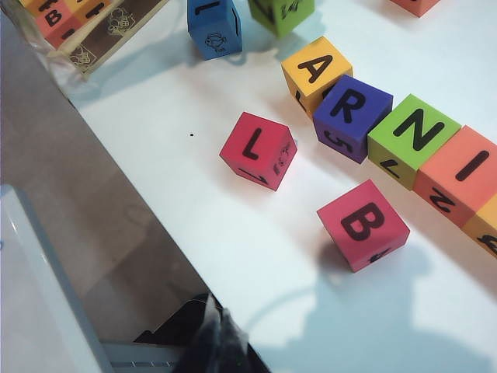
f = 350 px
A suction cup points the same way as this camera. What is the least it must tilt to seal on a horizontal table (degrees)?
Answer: 27 degrees
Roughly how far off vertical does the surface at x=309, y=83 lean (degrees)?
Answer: 89 degrees
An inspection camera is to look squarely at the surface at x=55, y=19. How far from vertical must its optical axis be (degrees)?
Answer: 3 degrees
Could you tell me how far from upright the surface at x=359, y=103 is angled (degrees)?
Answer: 90 degrees
